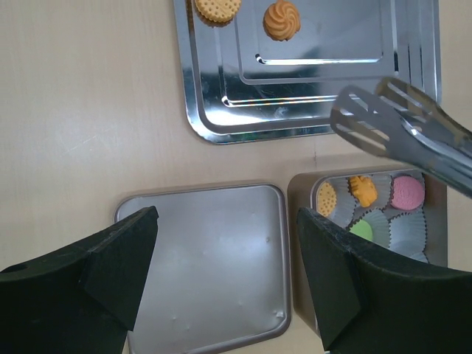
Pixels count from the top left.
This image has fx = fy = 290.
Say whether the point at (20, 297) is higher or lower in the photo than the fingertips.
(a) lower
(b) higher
(a)
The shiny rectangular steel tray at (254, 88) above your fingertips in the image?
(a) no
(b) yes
(b)
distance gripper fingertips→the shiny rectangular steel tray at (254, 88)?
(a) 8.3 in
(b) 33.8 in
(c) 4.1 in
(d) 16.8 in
(a)
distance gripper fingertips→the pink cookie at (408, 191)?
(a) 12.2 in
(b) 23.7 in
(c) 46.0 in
(a)
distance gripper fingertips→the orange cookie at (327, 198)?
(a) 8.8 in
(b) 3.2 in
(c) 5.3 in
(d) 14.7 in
(a)
